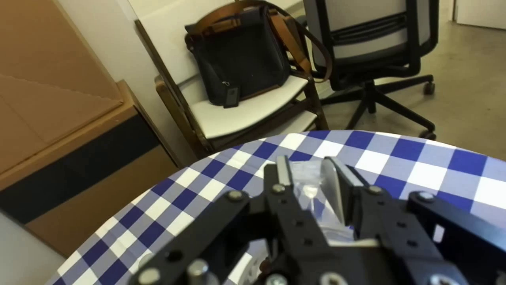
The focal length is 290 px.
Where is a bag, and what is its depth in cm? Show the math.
Location: (238, 38)
Edges: (198, 65), (309, 32)
Span in the image = √((309 - 198)² + (65 - 32)²) = 116 px
Real span ≈ 50.2 cm
Depth = focal length × real span / span in the image = 290 × 50.2 / 116 = 125.5 cm
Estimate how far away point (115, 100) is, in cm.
110.0
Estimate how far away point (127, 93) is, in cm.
116.8
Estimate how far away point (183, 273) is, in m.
0.08
